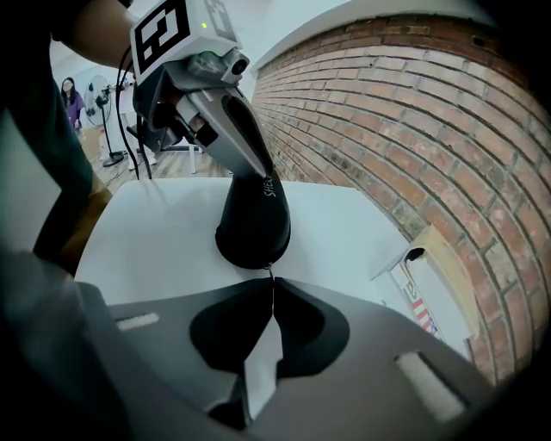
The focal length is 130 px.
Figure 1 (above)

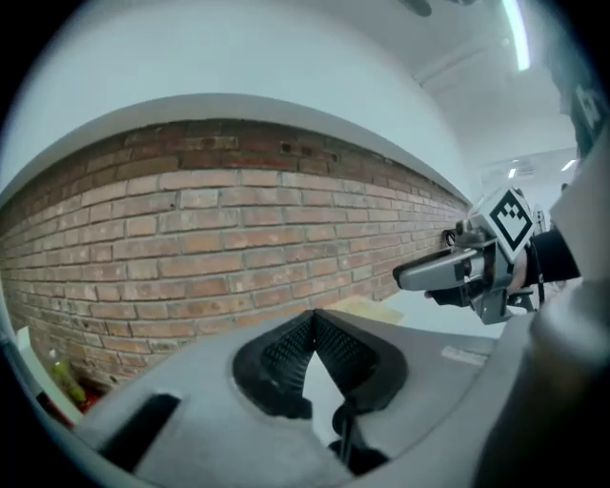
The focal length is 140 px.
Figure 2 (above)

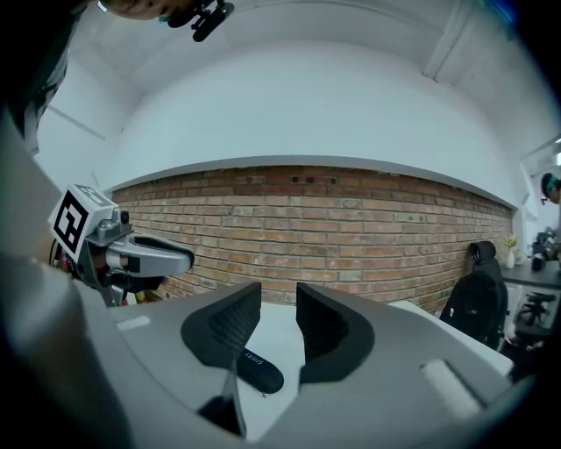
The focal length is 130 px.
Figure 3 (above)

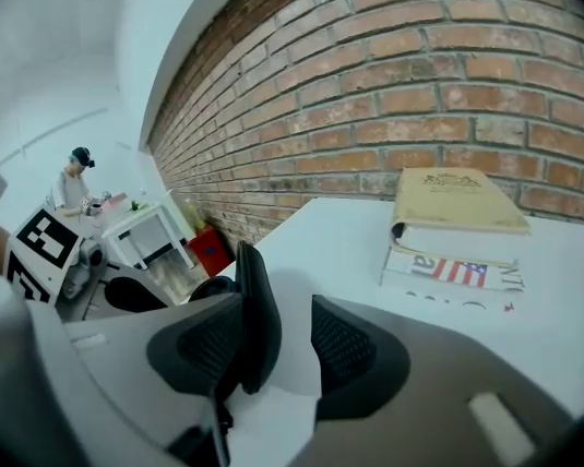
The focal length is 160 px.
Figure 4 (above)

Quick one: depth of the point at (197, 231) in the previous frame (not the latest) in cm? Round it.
70
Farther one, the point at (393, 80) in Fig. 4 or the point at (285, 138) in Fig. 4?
point at (285, 138) in Fig. 4
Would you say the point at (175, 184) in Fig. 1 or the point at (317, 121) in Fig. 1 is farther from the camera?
point at (317, 121) in Fig. 1
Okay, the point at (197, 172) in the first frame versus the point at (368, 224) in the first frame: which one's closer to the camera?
point at (368, 224) in the first frame
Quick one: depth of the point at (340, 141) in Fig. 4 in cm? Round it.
35
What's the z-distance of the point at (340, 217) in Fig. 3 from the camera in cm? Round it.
61
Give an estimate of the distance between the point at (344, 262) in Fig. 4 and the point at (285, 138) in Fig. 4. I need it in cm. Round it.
38
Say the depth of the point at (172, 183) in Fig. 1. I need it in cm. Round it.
18
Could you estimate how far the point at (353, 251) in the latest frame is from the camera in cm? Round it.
26
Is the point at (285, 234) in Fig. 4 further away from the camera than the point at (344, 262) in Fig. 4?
Yes.
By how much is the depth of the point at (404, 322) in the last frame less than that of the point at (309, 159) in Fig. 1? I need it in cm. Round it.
47
